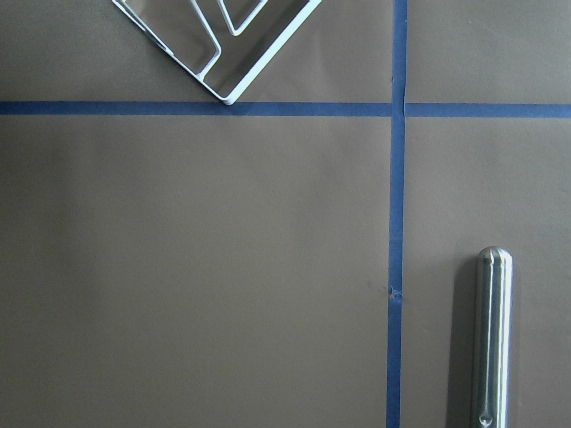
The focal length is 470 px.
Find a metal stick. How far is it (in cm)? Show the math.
Location: (491, 370)
Opposite edges: (474, 363), (509, 364)
Size in pixels = √((509 − 474)² + (364 − 363)²) = 35 px
True size ≈ 2.4 cm
Distance = focal length × true size ÷ size in pixels = 470 × 2.4 ÷ 35 = 32.2 cm
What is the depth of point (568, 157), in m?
0.33
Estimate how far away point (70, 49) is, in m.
0.34
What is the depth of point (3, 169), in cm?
34.0
